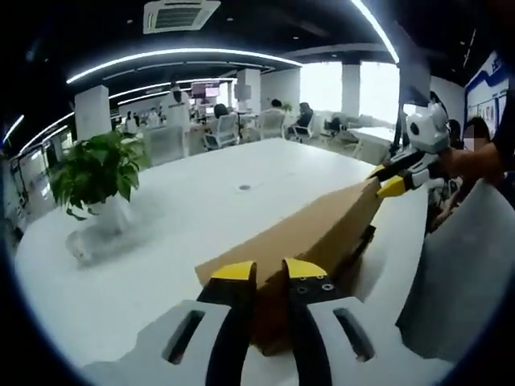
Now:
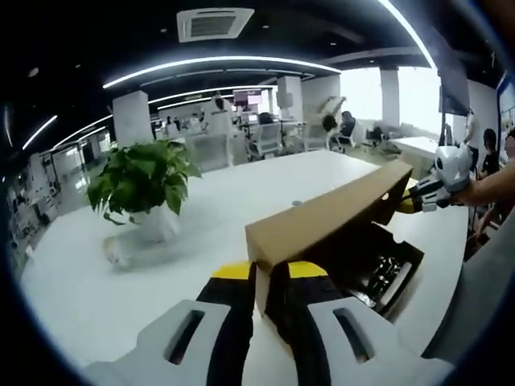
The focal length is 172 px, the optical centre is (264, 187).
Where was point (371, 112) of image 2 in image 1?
[330, 104]
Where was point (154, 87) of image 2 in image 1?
[116, 81]
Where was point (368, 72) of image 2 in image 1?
[330, 66]
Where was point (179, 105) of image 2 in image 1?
[138, 100]
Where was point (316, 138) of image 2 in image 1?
[272, 129]
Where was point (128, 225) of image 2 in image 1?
[89, 220]
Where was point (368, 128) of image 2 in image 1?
[326, 119]
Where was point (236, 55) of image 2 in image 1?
[198, 47]
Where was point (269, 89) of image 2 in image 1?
[229, 82]
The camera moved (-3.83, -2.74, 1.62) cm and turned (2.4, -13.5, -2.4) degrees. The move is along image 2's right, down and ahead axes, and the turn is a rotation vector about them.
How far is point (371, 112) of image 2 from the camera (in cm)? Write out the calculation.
Same point in image 1: (330, 104)
Lens distortion: too large to triangulate
Depth ≈ 404.4 cm
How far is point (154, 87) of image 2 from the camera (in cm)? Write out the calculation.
Same point in image 1: (116, 81)
Lens distortion: too large to triangulate
Depth ≈ 394.9 cm
